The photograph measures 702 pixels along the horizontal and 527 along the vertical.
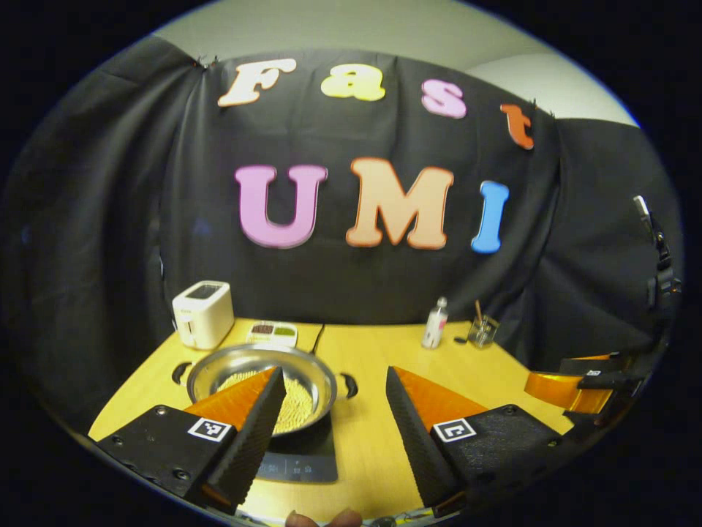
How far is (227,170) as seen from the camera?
1.978ft

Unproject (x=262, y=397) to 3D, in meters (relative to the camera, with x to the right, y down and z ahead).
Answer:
(-0.045, 0.080, 0.097)

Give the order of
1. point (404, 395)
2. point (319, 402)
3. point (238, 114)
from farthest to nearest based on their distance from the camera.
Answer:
point (238, 114)
point (319, 402)
point (404, 395)

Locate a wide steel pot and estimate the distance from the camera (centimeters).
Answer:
(307, 375), 40.7 centimeters

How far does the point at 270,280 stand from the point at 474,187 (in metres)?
0.784

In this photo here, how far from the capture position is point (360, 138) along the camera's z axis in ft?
2.074

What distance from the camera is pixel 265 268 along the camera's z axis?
69.2 cm

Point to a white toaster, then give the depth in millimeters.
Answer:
[202,312], 486 millimeters

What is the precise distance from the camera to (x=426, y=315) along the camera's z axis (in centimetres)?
83.0

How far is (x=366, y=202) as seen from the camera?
26.41 inches

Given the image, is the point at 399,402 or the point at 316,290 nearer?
the point at 399,402

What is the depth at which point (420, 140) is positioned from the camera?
0.645 metres

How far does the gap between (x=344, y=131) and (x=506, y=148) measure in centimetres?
64.3

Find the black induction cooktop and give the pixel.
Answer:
[300, 463]

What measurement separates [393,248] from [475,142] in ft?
1.828

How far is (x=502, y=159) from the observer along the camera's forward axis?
0.679 m

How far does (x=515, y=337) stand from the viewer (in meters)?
0.847

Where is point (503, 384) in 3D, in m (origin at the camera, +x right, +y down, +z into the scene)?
(0.439, 0.380, 0.469)

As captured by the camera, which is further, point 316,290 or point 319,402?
point 316,290

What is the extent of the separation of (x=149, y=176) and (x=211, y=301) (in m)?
0.522
